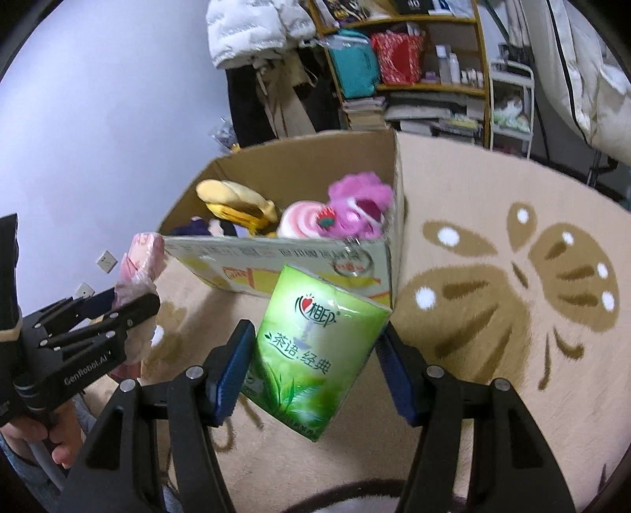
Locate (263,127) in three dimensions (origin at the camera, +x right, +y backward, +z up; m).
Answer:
(-0.249, -1.048, 0.658)

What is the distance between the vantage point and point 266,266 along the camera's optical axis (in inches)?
7.87

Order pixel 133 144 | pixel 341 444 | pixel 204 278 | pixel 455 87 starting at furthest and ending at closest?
pixel 133 144
pixel 455 87
pixel 204 278
pixel 341 444

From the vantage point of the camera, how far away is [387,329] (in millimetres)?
99

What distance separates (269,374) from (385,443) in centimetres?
12.8

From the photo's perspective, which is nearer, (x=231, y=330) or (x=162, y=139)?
(x=231, y=330)

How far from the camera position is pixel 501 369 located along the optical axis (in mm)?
148

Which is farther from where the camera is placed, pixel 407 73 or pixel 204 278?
pixel 407 73

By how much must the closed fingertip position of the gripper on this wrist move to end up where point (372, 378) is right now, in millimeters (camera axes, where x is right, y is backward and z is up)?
(49, -59, -64)

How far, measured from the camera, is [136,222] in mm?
973

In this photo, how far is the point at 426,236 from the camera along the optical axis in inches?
10.22

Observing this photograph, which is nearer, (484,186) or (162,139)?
(484,186)

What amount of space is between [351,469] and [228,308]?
0.731 feet

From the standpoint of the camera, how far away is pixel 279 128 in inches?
43.19

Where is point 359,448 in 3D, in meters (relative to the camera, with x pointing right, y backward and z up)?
(0.036, -0.151, -0.150)

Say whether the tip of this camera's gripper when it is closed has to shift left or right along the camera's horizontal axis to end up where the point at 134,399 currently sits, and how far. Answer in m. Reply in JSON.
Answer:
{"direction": "left", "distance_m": 0.058}

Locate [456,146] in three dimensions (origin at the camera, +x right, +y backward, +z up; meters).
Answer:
(0.276, -0.378, 0.224)

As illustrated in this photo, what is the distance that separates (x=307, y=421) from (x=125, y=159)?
1.28 metres

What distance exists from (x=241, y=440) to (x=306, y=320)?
0.17 m

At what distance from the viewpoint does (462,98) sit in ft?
2.39

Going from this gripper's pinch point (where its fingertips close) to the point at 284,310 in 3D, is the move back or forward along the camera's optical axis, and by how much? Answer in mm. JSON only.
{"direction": "back", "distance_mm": 21}

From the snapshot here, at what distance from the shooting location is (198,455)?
40mm

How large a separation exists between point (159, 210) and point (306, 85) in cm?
98.1

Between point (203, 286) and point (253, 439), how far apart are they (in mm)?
215

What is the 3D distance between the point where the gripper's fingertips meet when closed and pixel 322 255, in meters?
0.05

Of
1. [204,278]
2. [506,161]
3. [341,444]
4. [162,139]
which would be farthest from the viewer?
[162,139]

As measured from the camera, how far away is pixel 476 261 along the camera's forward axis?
0.719ft
